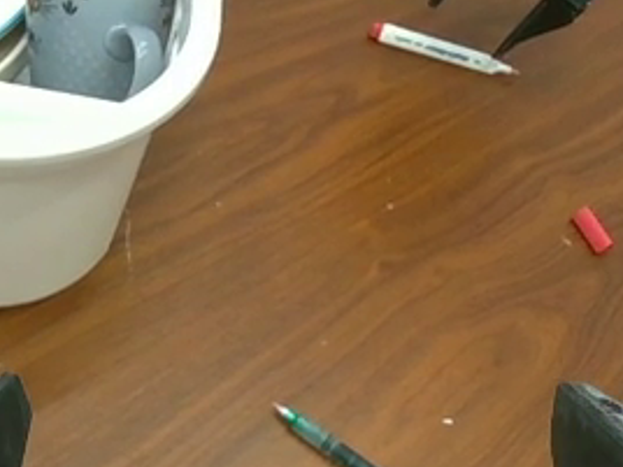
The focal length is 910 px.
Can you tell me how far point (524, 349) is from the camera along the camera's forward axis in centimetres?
51.6

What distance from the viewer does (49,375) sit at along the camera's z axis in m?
0.43

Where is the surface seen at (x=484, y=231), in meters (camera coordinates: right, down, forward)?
(0.108, -0.001, 0.561)

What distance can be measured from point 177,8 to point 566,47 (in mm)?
391

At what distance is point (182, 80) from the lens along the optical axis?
0.34 meters

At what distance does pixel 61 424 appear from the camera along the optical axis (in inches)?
16.49

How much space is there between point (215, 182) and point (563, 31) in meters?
0.34

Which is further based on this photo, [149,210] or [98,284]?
[149,210]

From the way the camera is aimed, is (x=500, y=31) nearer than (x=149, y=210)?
No

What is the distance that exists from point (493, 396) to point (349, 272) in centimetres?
10.5

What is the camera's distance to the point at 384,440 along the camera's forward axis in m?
0.46

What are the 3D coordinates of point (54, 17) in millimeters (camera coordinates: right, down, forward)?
(-116, -97, 412)

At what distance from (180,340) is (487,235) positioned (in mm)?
207

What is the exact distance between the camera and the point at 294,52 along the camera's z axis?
0.61 metres

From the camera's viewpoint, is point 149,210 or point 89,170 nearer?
point 89,170

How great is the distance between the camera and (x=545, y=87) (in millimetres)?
658

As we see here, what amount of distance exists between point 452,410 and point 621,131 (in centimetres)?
28.5

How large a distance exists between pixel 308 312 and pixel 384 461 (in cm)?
9.0

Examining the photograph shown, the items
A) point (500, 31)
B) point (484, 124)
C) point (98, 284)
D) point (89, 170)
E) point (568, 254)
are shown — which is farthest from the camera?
point (500, 31)

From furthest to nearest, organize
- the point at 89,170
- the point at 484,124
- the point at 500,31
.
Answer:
the point at 500,31
the point at 484,124
the point at 89,170

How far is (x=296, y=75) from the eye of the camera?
0.59 m

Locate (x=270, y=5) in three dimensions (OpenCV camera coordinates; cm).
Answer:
(-2.8, -15.6, 62.6)

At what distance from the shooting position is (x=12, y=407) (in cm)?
14.4
